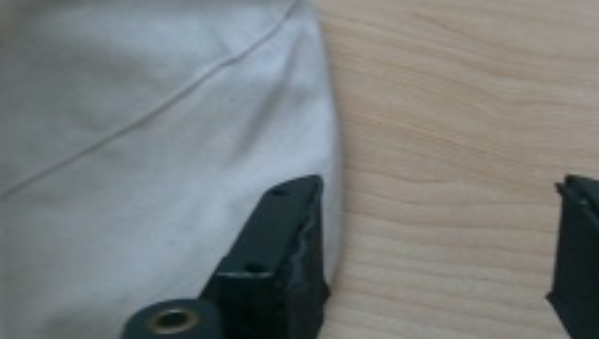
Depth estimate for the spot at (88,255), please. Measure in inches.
8.2 inches.
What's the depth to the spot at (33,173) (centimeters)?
22.8 centimeters.
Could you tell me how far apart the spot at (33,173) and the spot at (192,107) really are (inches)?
2.4 inches.
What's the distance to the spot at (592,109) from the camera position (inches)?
8.7 inches.
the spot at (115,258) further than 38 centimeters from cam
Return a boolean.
False
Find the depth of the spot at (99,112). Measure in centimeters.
23.8 centimeters.
